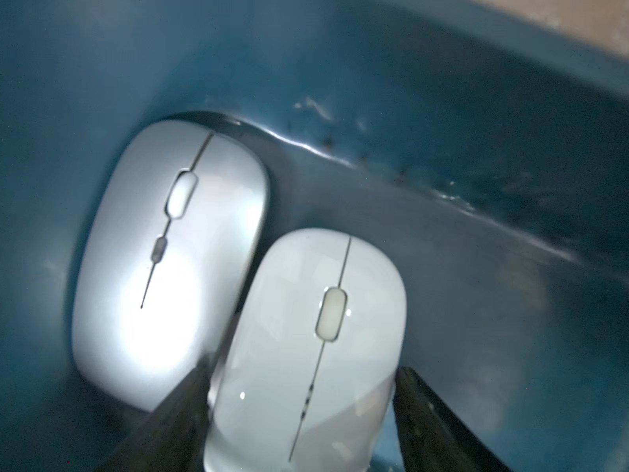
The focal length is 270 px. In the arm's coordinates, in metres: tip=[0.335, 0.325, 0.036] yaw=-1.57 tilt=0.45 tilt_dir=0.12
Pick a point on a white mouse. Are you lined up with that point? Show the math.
White mouse: at (308, 347)
Spot straight below the gripper: (303, 385)
Gap right in the picture ≈ 0.002 m
Gap up in the picture ≈ 0.018 m
Picture right, in the arm's axes = (cos(yaw), sin(yaw)) = (cos(-1.57), sin(-1.57)) = (0.001, -1.000)
Picture up, in the arm's axes = (-sin(yaw), cos(yaw)) = (1.000, 0.001)
Move = gap right × picture right + gap up × picture up = 0.002 × (0.001, -1.000) + 0.018 × (1.000, 0.001) = (0.018, -0.002) m
Target = tip + move = (0.335, 0.325) + (0.018, -0.002) = (0.353, 0.323) m
Distance to move = √(0.018² + (-0.002)²) = 0.018 m
Lined up (within 0.02 m)? 0.018 < 0.02, so yes
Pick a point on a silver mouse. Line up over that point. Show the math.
Silver mouse: at (173, 253)
Spot straight below the gripper: (303, 385)
Gap right in the picture ≈ -0.044 m
Gap up in the picture ≈ 0.044 m
Picture right, in the arm's axes = (cos(yaw), sin(yaw)) = (cos(-1.57), sin(-1.57)) = (0.001, -1.000)
Picture up, in the arm's axes = (-sin(yaw), cos(yaw)) = (1.000, 0.001)
Move = gap right × picture right + gap up × picture up = -0.044 × (0.001, -1.000) + 0.044 × (1.000, 0.001) = (0.044, 0.044) m
Target = tip + move = (0.335, 0.325) + (0.044, 0.044) = (0.379, 0.369) m
Distance to move = √(0.044² + 0.044²) = 0.062 m
Lined up already (within 0.02 m)? 0.062 ≥ 0.02, so no
